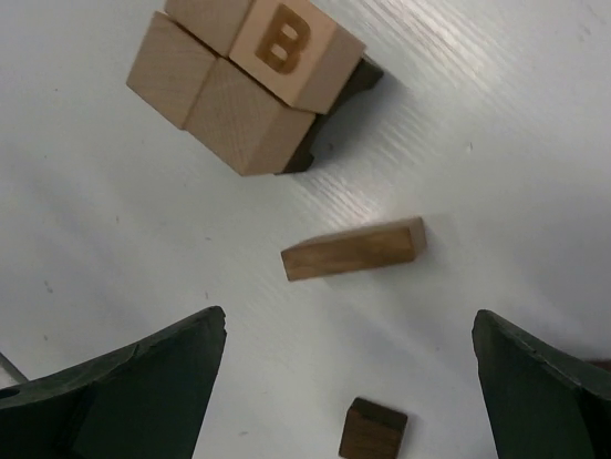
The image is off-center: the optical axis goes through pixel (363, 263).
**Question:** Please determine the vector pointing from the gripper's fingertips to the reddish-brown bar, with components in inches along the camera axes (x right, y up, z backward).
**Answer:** (0.0, 1.0, -1.3)

